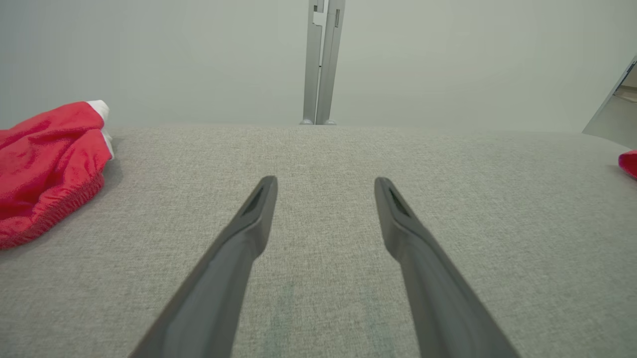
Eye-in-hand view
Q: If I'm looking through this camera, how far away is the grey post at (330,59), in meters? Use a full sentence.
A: The camera sees the grey post at (330,59) at a depth of 0.580 m.
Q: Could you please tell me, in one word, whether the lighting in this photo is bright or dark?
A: Bright
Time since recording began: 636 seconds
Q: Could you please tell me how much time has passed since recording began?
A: 636 seconds
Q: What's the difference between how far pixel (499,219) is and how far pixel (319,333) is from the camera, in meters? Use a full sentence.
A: The extra depth of pixel (499,219) over pixel (319,333) is 0.081 m.
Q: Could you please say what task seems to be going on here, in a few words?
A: Perhaps handling red fabric items
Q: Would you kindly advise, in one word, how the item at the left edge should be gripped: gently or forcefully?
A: Gently
